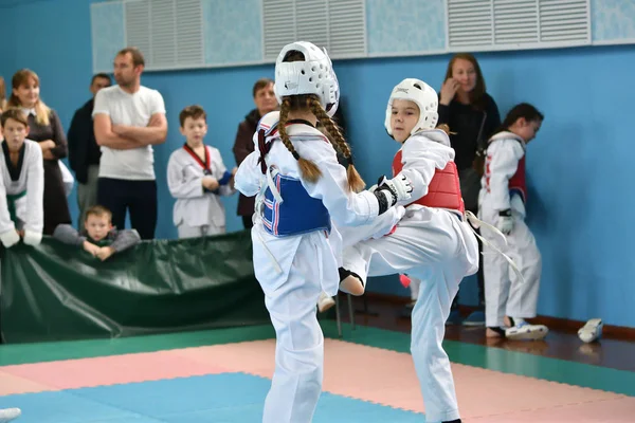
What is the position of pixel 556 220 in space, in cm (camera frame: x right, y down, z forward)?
(180, 7, 1161)

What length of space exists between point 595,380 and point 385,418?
5.72ft

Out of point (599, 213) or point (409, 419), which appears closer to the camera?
point (409, 419)

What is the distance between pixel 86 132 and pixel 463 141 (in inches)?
147

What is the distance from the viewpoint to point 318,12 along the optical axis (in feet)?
45.8

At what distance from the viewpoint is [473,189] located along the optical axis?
1170cm

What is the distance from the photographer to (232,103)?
15.4 metres

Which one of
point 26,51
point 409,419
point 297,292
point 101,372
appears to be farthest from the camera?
point 26,51

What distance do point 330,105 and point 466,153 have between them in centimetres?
564

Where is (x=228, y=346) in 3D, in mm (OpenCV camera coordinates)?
(-635, 959, 10963)

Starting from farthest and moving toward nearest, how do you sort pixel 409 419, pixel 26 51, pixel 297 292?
1. pixel 26 51
2. pixel 409 419
3. pixel 297 292

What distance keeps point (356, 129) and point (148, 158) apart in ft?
7.40

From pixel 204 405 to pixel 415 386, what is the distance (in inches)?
51.0

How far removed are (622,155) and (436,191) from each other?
415 centimetres

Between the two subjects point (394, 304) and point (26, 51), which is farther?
point (26, 51)

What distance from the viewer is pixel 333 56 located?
13708 mm

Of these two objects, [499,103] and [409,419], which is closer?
[409,419]

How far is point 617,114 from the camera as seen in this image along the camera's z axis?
1088 centimetres

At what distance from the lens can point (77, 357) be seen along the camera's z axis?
1047 cm

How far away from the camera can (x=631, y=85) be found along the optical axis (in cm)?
1071

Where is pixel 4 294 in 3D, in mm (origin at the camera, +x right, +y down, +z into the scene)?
(-2262, 601, 11162)

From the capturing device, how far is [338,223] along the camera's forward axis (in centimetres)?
593

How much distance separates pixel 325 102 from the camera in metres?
6.09
